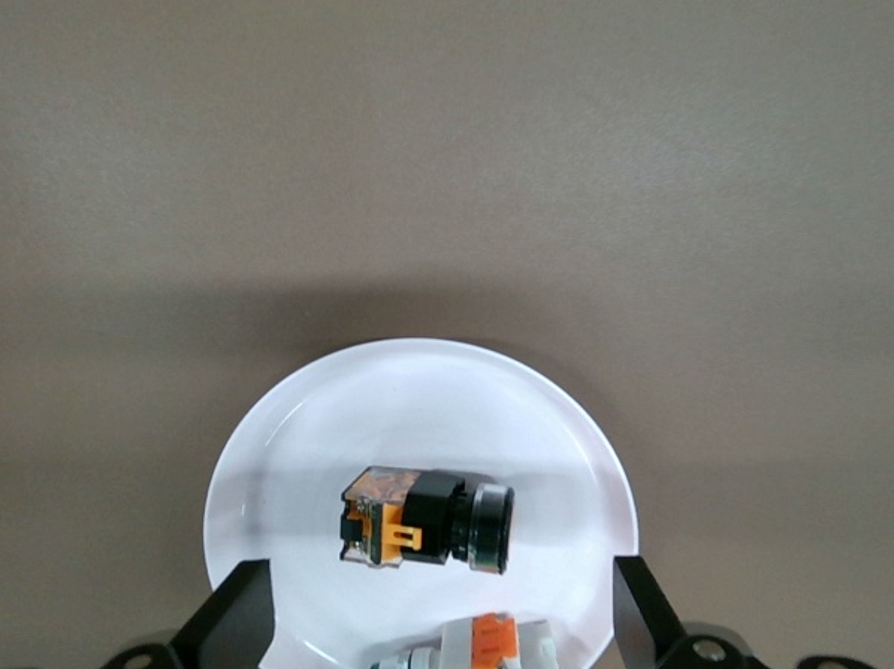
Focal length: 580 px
claw tip to the plate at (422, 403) distance (cm)	9
